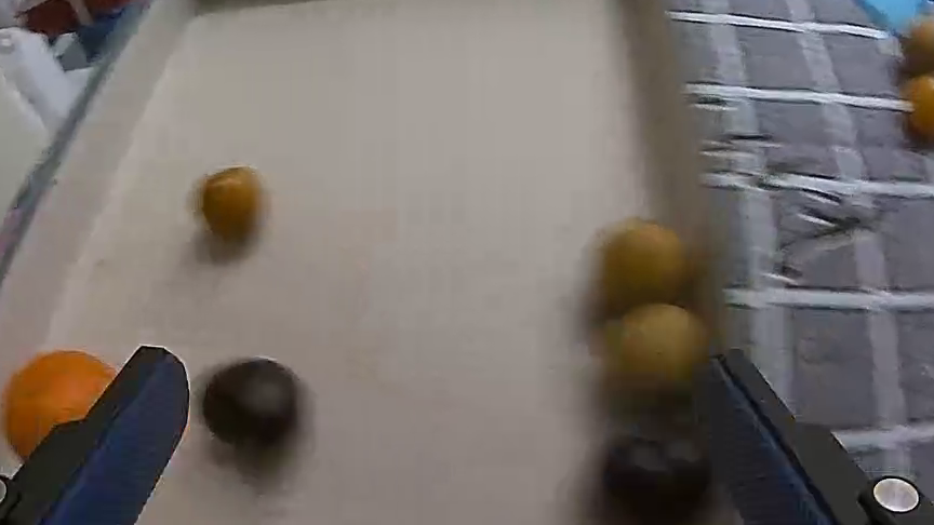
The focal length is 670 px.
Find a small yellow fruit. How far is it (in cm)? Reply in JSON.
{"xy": [928, 95], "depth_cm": 19.2}
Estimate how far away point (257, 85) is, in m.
0.257
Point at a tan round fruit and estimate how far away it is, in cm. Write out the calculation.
Location: (645, 260)
Edges: (599, 272), (689, 251)
Apparent size = sqrt((689 - 599)^2 + (272 - 251)^2) = 92 px
Physical size ≈ 2.4 cm
Depth = focal length * physical size / apparent size = 670 * 2.4 / 92 = 17.5 cm
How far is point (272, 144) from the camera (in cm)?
23.5
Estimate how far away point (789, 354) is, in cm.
16.1
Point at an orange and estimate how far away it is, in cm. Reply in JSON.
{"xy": [56, 387], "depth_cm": 14.6}
